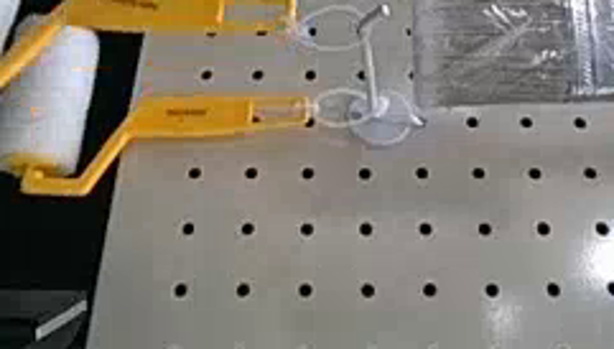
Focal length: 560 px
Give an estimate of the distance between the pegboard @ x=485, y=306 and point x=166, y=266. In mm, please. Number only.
151
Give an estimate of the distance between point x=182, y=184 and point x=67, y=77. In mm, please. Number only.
79
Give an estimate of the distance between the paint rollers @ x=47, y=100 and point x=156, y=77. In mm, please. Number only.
58
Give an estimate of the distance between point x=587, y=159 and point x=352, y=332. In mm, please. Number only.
150
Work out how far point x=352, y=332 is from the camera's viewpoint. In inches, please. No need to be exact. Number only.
10
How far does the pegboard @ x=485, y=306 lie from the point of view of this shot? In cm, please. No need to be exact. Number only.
26
